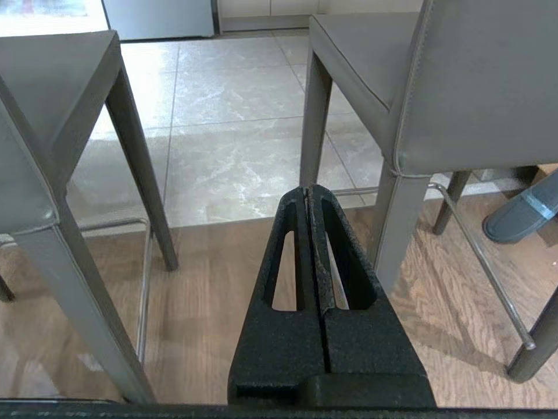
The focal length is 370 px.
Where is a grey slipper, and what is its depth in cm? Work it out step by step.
Position in the image: (533, 207)
Endpoints: (532, 186), (552, 217)
Size in the image = sqrt((552 - 532)^2 + (217 - 186)^2) = 37 px
Actual size: about 9.5 cm
Distance = focal length * actual size / size in the image = 370 * 9.5 / 37 = 95.0 cm
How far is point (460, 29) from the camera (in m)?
0.27
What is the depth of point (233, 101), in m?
1.62
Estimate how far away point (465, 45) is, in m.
0.28
